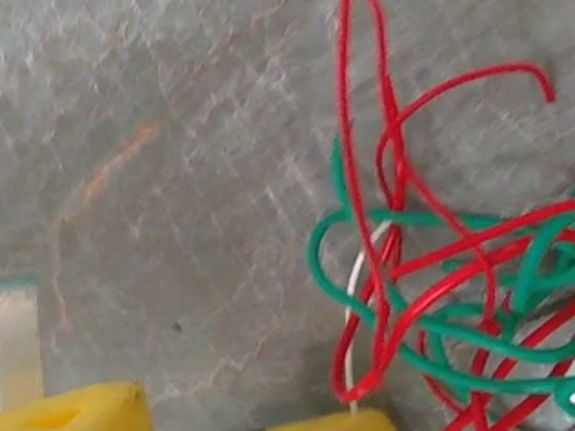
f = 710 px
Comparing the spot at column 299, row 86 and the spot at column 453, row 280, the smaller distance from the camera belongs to the spot at column 453, row 280.
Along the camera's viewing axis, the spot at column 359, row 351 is 21.6 cm out.
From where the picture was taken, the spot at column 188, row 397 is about 27.1 cm away.
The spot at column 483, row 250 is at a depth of 17.3 cm.
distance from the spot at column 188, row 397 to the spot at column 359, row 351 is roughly 8.3 cm
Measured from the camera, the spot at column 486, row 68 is 17.0 cm away.
